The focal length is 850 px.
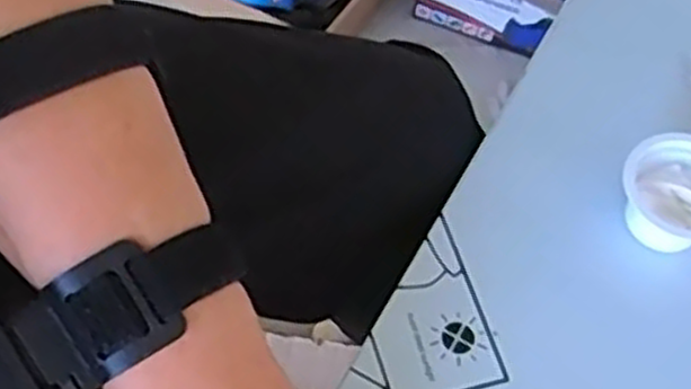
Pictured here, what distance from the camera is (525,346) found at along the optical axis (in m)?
0.357

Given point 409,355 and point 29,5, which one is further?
point 409,355

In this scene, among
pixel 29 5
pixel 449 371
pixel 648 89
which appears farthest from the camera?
pixel 648 89

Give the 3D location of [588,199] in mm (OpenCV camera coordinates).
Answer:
(113, 2, 398)

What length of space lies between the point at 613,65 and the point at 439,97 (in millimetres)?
95

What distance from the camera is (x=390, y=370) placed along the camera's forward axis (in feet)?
1.136

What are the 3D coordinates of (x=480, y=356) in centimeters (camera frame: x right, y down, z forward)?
(5.7, 6.8, 35.3)

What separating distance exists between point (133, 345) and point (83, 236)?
1.45 inches

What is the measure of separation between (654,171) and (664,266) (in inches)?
1.70

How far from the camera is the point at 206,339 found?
0.270m

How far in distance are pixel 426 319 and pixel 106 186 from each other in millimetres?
155

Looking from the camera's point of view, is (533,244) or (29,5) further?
(533,244)

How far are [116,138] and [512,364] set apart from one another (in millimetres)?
187

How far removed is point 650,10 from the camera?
472mm

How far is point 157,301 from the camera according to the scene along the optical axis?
0.856 feet

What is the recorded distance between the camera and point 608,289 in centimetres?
37.7

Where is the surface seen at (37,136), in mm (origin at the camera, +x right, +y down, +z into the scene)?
(-91, -17, 258)

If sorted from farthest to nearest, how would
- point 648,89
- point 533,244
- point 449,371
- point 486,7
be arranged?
1. point 486,7
2. point 648,89
3. point 533,244
4. point 449,371

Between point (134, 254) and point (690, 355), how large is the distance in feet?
0.783

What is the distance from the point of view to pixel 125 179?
264 mm

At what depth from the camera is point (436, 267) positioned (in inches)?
14.72

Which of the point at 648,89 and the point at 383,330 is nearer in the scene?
the point at 383,330

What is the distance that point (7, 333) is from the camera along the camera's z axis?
271 mm
